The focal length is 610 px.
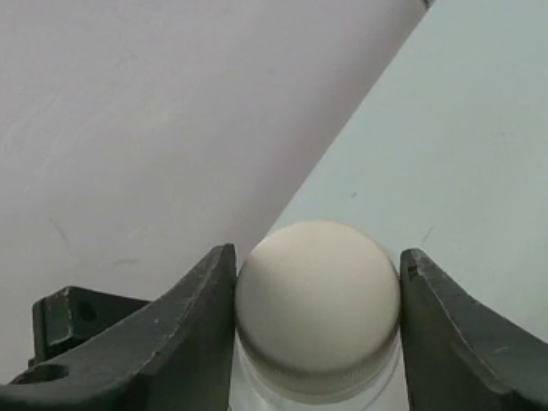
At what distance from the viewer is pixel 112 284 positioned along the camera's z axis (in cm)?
82.5

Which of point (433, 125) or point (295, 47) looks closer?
point (433, 125)

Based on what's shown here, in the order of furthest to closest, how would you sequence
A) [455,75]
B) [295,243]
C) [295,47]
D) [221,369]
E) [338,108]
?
[338,108]
[295,47]
[455,75]
[295,243]
[221,369]

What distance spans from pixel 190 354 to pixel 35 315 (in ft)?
0.541

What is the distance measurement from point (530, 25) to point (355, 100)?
0.297m

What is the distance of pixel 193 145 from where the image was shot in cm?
83.0

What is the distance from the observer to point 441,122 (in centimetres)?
74.7

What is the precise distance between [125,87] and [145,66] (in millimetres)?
37

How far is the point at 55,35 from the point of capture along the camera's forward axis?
2.313ft

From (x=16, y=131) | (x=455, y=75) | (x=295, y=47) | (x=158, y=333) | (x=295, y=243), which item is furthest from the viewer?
(x=295, y=47)

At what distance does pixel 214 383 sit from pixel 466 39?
2.568 feet

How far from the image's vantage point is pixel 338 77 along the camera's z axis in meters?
0.922

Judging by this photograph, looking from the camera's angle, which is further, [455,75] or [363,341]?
[455,75]

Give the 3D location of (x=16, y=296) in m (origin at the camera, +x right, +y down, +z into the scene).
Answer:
(-0.310, 0.110, 0.764)

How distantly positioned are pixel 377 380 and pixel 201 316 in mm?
59

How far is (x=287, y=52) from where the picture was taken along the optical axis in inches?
34.07

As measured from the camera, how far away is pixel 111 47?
2.427 ft

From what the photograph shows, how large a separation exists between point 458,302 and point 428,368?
0.014m

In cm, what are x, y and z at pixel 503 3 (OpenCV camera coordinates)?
(30.9, -27.2, 79.0)

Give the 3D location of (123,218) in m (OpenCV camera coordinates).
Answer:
(-0.193, 0.017, 0.807)

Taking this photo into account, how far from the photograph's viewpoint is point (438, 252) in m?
0.640

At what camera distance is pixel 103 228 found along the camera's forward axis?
2.613 feet
